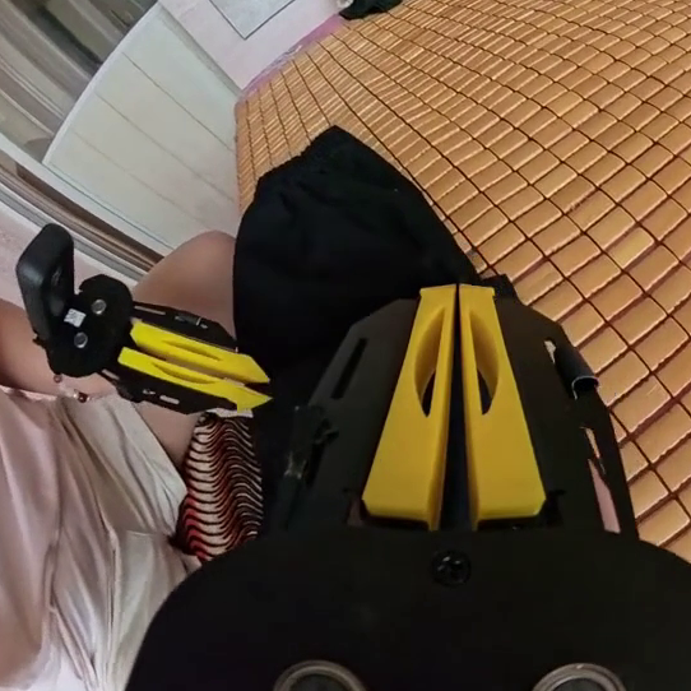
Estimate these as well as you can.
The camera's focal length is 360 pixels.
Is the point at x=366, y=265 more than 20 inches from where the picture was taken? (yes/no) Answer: No
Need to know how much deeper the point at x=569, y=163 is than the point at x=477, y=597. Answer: 8.2 inches
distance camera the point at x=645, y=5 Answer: 8.5 inches
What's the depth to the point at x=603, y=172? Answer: 9.0 inches
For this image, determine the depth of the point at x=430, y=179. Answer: 13.4 inches
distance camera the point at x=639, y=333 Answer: 7.5 inches
